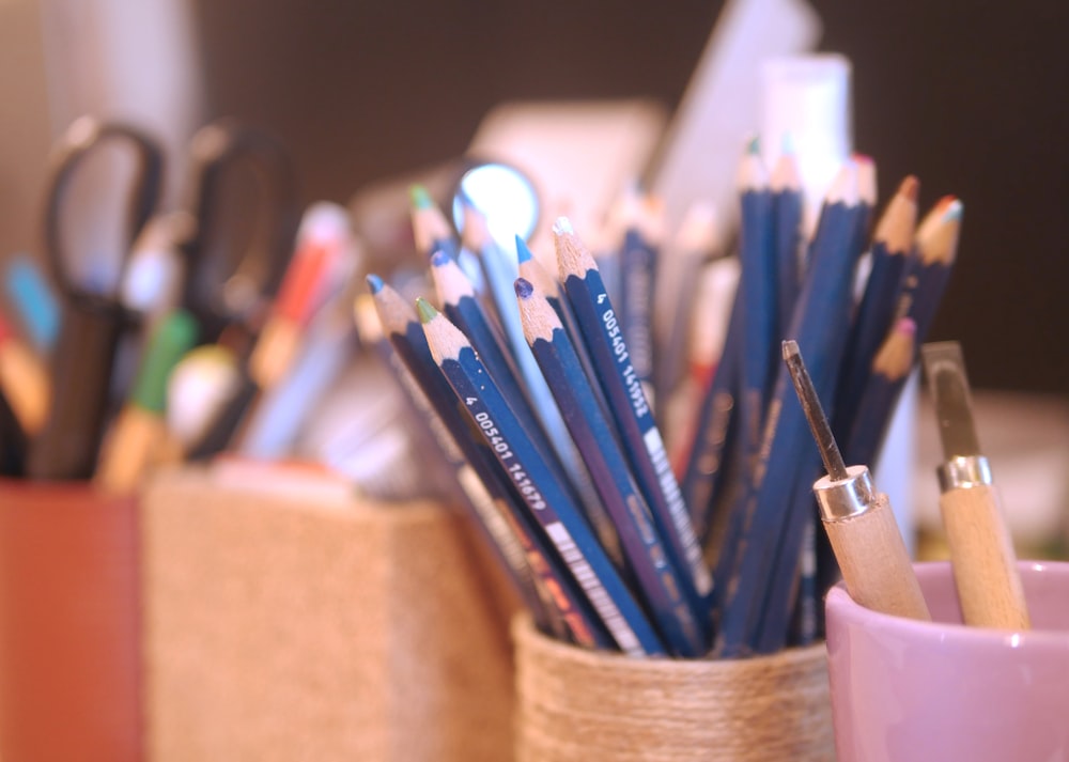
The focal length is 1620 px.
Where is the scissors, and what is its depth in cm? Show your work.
Location: (200, 248)
Edge pixels: (27, 469), (251, 129)
Size in the image = sqrt((251 - 27)^2 + (469 - 129)^2) = 407 px
Physical size ≈ 11.0 cm
Depth = focal length * physical size / size in the image = 1620 * 11.0 / 407 = 43.8 cm
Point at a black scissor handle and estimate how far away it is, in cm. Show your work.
Location: (218, 219)
Edge pixels: (214, 339), (246, 127)
Size in the image = sqrt((246 - 214)^2 + (339 - 127)^2) = 214 px
Physical size ≈ 6.0 cm
Depth = focal length * physical size / size in the image = 1620 * 6.0 / 214 = 45.4 cm
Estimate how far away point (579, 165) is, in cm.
44.3
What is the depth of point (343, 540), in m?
0.37
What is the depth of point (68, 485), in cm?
42.4
